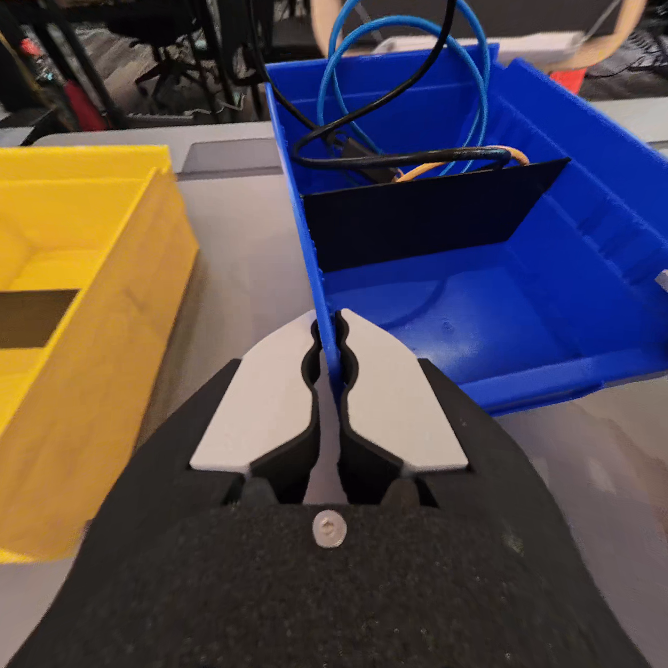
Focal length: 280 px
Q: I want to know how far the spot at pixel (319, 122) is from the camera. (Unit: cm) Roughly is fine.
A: 24
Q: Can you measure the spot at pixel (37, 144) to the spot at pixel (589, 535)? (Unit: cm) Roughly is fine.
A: 85
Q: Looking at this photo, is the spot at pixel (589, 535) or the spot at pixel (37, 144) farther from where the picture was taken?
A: spot at pixel (37, 144)
